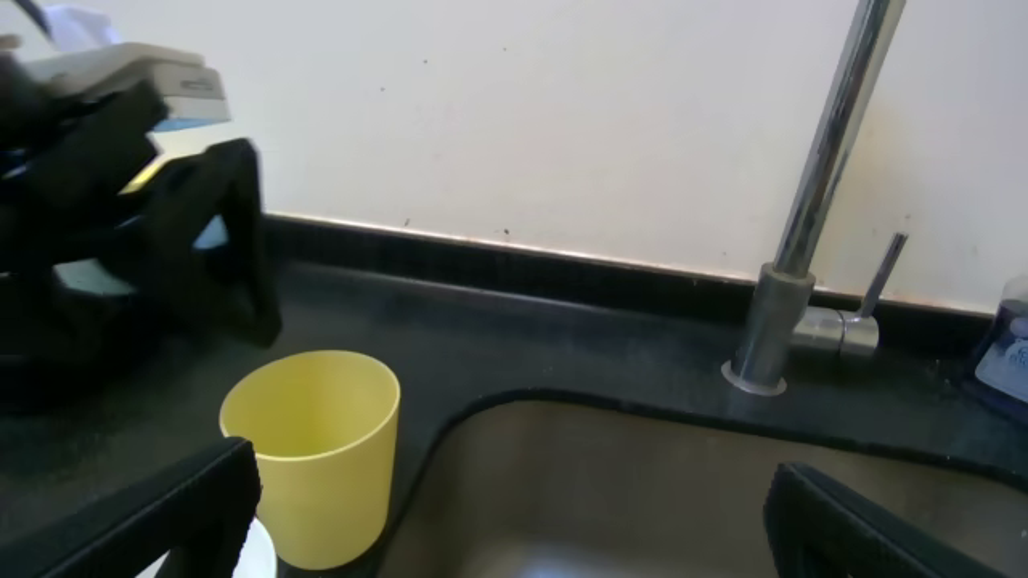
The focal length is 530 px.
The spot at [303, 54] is 201 mm above the work surface.
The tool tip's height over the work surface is 170 mm.
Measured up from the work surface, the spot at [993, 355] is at 29 mm.
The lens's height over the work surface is 246 mm.
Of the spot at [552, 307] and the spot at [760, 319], the spot at [760, 319] is higher.
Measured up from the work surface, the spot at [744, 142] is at 163 mm.
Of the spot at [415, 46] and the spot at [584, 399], the spot at [584, 399] is lower.
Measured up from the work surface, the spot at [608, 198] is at 101 mm.
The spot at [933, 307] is 37 mm above the work surface.
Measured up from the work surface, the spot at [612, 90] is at 195 mm.
